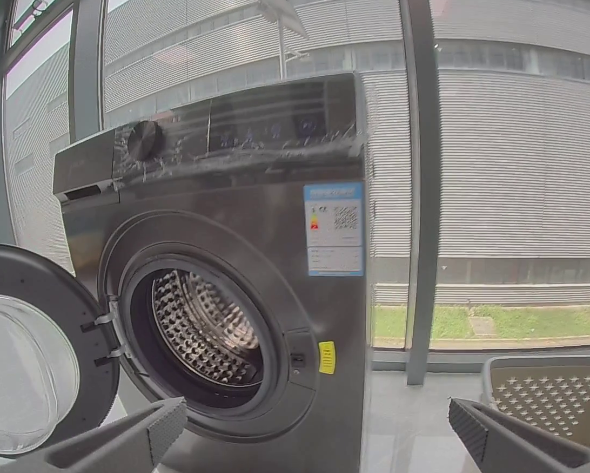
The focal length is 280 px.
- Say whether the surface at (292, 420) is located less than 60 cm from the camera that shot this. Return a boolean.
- True
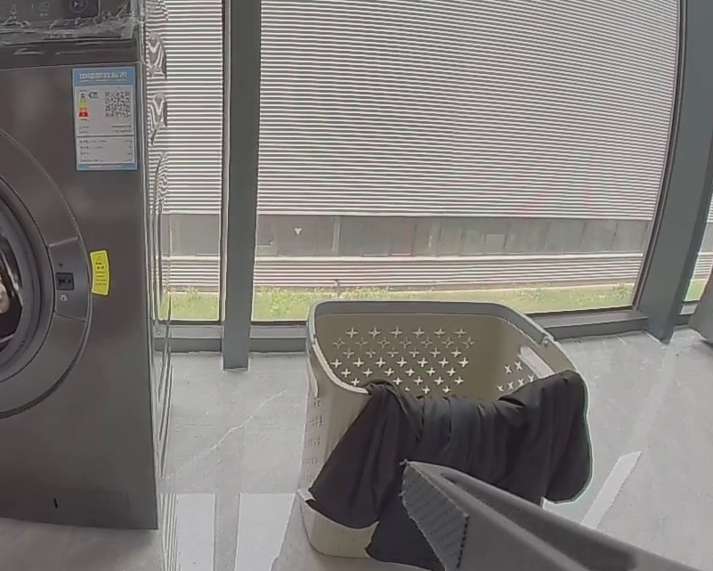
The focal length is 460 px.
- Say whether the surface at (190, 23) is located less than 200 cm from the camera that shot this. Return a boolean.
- True
